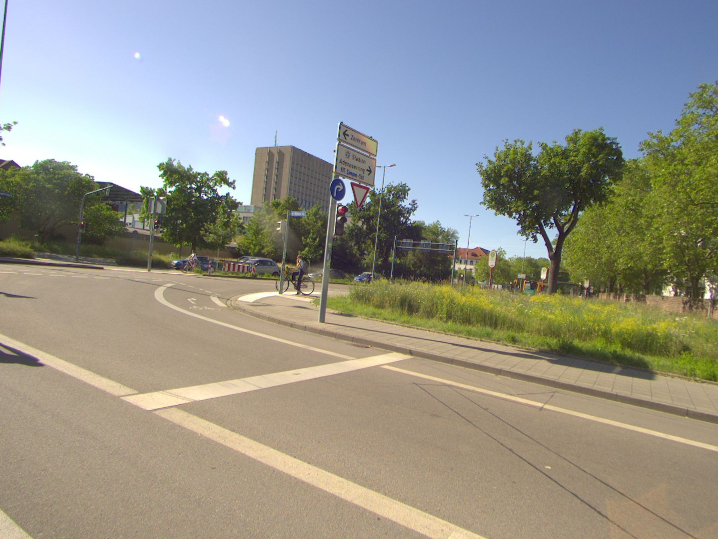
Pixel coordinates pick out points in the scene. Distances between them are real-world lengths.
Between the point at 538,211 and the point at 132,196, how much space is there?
231 feet

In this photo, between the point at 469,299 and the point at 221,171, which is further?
the point at 221,171

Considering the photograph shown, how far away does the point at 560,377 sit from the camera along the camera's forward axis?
8.28 meters

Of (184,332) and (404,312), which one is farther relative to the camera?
(404,312)

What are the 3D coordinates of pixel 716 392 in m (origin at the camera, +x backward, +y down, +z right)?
(-8.34, 2.30, 6.95)

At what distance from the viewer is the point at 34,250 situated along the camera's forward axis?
134 feet

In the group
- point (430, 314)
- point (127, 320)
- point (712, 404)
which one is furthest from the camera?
point (430, 314)

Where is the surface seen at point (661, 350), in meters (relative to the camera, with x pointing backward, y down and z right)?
(-11.06, 1.98, 7.74)

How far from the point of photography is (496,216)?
28.3 meters

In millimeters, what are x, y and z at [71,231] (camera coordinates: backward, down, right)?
(-52580, -4213, -33388)

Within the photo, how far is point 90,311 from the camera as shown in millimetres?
10092

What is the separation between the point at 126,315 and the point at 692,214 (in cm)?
4012

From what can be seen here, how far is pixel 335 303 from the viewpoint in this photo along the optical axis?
15845 millimetres

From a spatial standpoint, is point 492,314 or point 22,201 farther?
point 22,201

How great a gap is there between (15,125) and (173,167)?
23343mm

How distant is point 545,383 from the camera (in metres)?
8.07

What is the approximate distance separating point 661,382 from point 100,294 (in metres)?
14.7

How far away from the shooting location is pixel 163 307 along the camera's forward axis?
1234cm

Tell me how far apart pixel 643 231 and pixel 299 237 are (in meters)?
45.8

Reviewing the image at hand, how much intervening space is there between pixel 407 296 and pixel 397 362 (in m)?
6.74

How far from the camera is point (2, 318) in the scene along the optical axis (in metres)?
8.05

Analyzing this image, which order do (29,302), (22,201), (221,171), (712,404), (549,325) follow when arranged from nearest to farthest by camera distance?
(712,404) < (29,302) < (549,325) < (22,201) < (221,171)

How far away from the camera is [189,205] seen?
2055 inches
